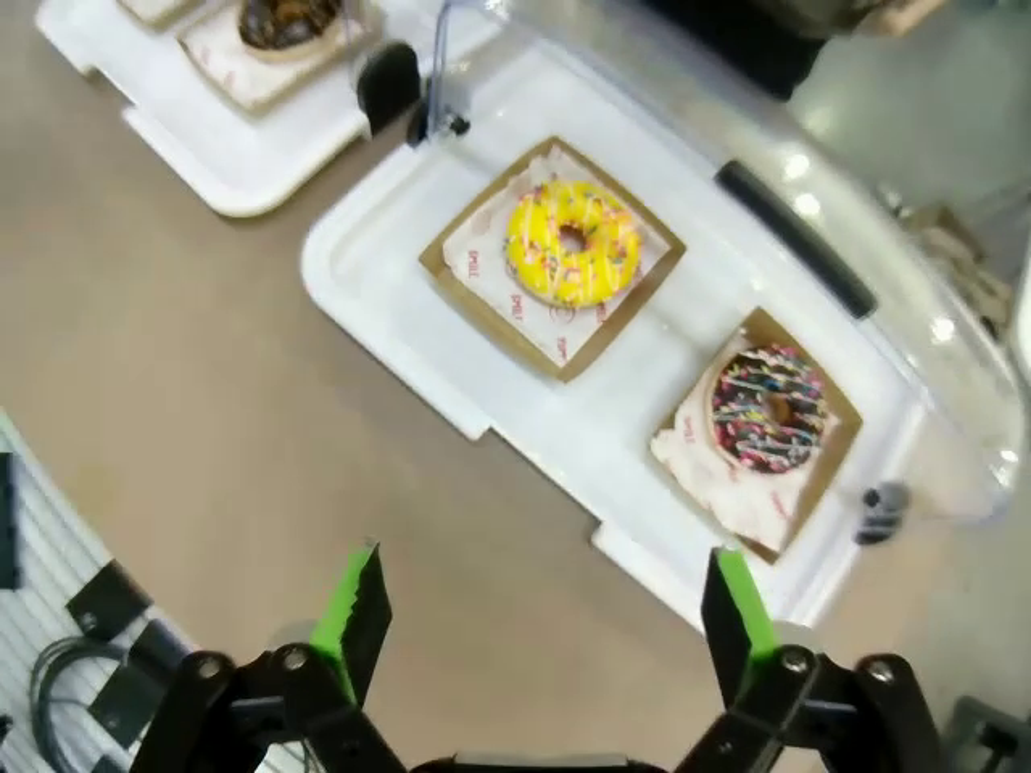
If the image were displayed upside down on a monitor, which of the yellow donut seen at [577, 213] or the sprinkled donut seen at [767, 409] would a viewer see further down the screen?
The yellow donut.
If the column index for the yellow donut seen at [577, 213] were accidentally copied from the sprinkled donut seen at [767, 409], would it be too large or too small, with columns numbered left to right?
Too large.
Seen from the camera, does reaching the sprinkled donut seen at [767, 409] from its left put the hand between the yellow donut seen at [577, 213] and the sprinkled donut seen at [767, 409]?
Yes.
